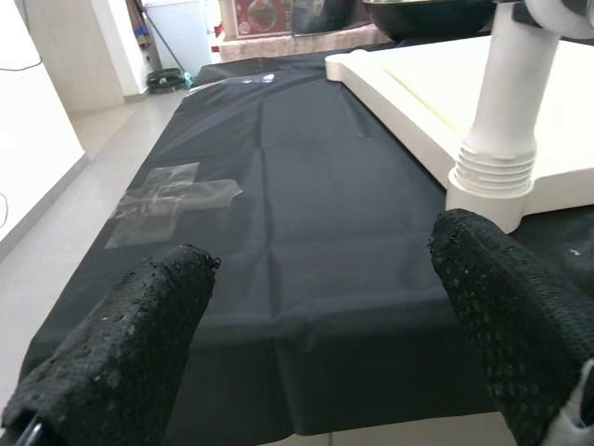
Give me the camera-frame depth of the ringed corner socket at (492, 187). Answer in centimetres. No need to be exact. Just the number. 23
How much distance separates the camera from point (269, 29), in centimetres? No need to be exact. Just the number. 116
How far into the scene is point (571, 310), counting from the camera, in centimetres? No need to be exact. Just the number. 6
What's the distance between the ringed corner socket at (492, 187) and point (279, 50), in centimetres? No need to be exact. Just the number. 107
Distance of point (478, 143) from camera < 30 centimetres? yep
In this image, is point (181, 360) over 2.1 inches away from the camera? yep
